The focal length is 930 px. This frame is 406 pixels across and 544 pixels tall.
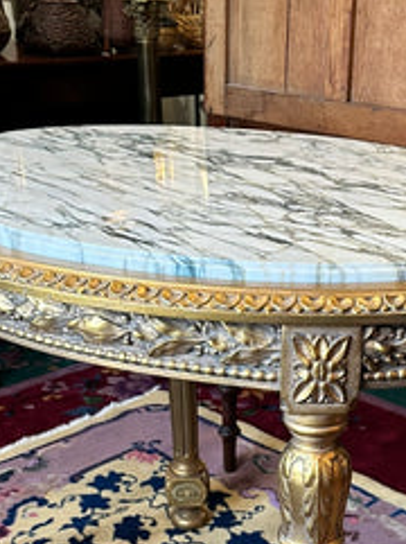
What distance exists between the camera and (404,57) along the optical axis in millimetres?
1793

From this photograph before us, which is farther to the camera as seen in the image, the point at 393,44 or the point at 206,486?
the point at 206,486

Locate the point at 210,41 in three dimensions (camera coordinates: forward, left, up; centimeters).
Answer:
(217, -2, 51)

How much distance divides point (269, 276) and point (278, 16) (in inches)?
40.9

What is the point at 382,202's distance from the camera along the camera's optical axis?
1389 mm

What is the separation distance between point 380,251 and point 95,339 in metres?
0.38

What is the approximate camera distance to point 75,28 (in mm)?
3708

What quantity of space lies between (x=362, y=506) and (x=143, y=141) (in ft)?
3.65

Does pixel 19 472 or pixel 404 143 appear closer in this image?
pixel 404 143

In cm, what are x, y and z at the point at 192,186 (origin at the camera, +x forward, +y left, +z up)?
(149, 1, 13)

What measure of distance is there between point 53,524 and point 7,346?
134cm

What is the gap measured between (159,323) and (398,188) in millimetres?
513

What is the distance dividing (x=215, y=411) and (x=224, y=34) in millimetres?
1212

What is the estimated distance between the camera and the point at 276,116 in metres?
2.06

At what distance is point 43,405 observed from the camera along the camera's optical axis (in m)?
2.92

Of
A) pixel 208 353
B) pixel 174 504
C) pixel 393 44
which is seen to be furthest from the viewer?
pixel 174 504

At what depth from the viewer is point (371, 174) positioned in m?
1.55

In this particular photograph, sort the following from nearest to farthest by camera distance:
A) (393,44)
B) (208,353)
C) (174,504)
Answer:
(208,353)
(393,44)
(174,504)

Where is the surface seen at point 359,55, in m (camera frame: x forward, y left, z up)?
(1.87, -0.31, 0.43)

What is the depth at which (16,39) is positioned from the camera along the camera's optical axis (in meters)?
3.85

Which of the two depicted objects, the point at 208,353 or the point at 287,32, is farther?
the point at 287,32

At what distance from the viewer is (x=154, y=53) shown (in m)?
3.65

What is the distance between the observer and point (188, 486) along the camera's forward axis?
2225mm
